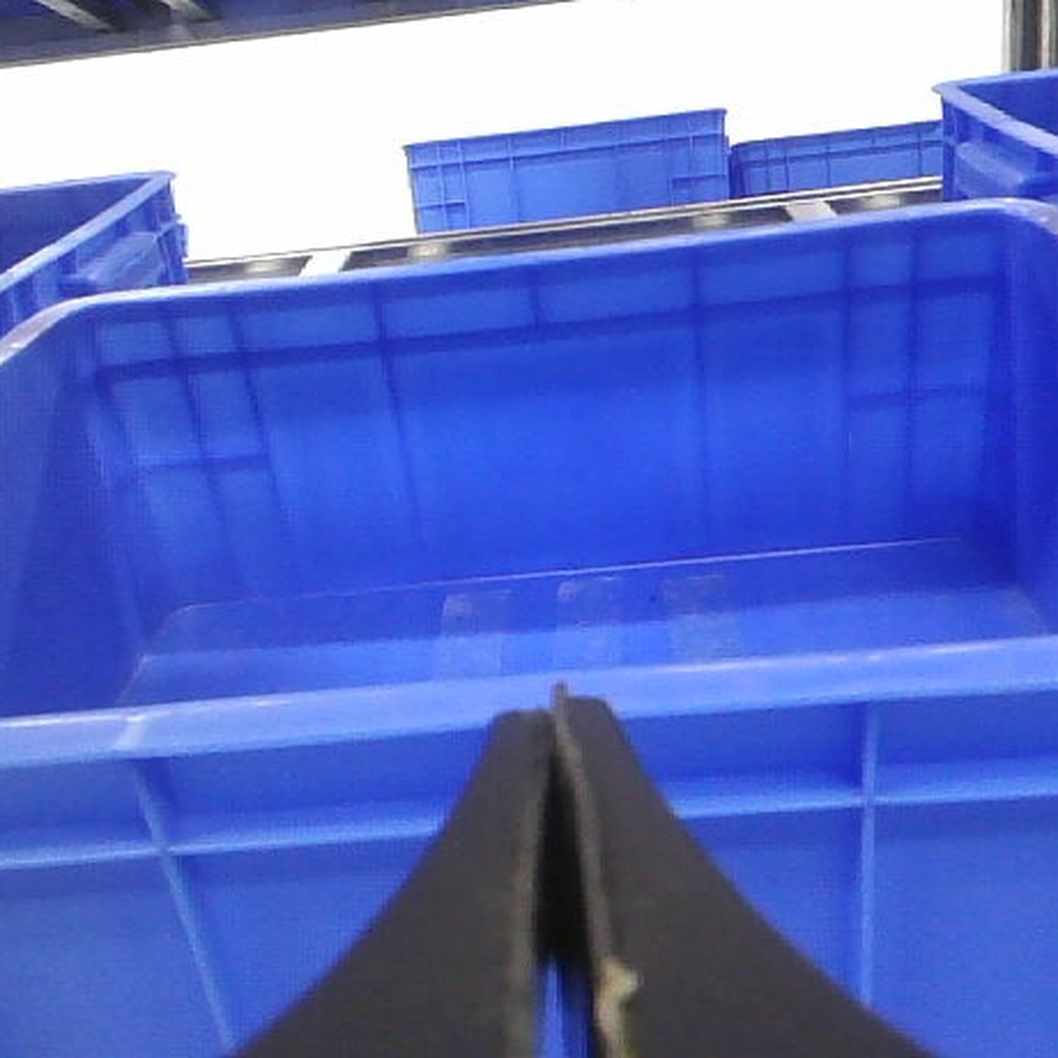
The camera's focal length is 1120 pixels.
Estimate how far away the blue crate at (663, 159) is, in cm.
141.7
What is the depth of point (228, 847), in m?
0.218
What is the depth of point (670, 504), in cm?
52.5
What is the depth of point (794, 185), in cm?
166.7
